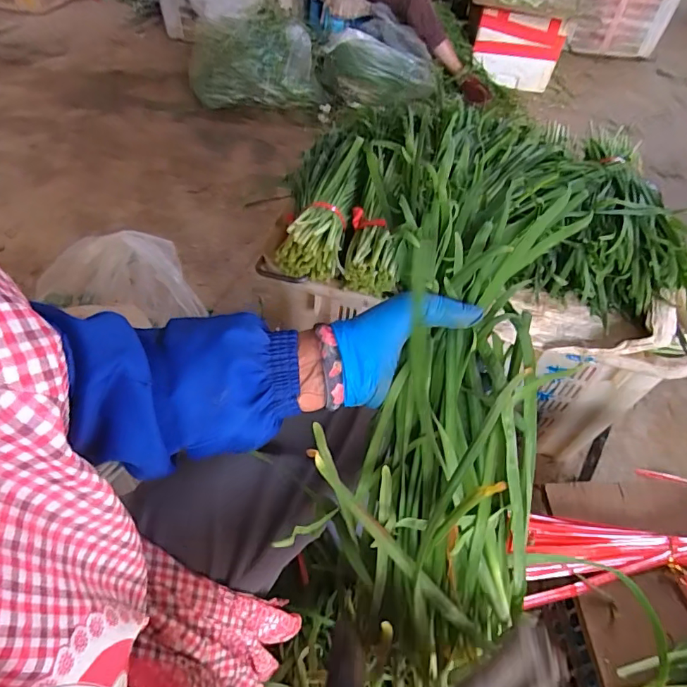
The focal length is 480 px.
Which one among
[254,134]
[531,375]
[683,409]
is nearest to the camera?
[531,375]

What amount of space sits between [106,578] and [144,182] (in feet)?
4.627

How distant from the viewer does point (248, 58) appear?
1.732 m

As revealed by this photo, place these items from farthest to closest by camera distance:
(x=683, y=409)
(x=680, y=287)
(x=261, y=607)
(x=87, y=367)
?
1. (x=683, y=409)
2. (x=680, y=287)
3. (x=261, y=607)
4. (x=87, y=367)

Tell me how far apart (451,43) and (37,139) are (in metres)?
1.613

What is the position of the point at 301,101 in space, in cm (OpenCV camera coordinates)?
(-15.5, -90.5, 183.2)

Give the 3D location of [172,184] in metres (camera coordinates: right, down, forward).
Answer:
(-0.514, -0.474, 1.465)

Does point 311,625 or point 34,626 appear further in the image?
point 311,625

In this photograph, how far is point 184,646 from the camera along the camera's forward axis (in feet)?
1.206

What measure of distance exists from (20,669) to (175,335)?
0.669 feet

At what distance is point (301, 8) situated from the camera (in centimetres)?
223.2

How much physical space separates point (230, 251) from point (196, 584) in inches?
40.04

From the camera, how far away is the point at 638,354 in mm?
638

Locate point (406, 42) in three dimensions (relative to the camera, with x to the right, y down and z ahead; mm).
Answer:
(255, -1197, 1944)

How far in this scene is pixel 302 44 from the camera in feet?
5.861

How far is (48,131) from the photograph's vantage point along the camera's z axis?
1586 millimetres

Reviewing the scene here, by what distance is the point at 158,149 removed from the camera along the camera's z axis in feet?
5.235

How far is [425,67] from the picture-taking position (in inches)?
73.30

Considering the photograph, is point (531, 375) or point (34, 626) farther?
point (531, 375)

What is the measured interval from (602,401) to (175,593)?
679 mm

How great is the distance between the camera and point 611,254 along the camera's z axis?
65.2 cm

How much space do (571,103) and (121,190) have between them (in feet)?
6.041

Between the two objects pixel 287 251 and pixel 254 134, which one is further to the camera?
pixel 254 134
